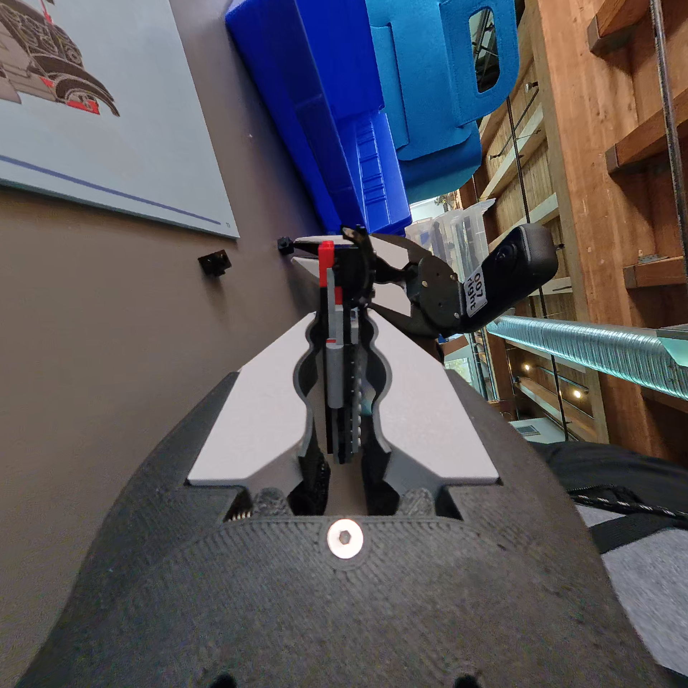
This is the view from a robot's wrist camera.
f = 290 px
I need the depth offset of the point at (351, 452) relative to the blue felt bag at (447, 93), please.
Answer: about -34.6 cm
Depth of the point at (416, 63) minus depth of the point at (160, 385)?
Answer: about 40.3 cm
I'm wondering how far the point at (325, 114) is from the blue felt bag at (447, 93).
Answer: about 41.8 cm
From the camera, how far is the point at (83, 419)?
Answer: about 7.1 cm
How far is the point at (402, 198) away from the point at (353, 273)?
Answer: about 27.3 cm
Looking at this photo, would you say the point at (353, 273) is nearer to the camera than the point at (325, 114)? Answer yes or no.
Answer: yes
